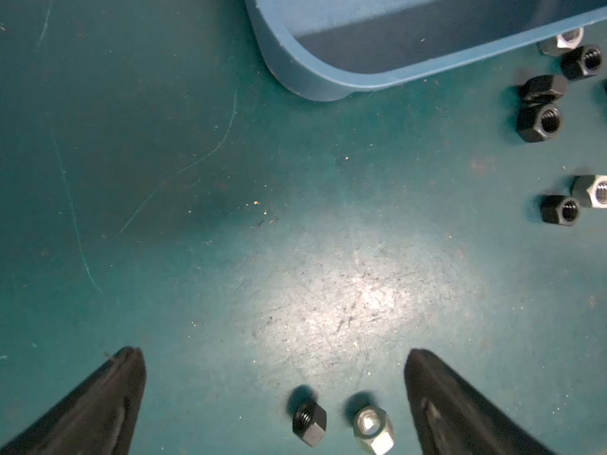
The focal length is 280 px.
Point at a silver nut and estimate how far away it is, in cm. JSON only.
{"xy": [372, 421], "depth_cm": 19.5}
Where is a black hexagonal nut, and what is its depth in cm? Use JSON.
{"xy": [538, 120], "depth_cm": 19.5}
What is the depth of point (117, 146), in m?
0.163
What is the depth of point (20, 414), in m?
0.163
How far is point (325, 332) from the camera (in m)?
0.191
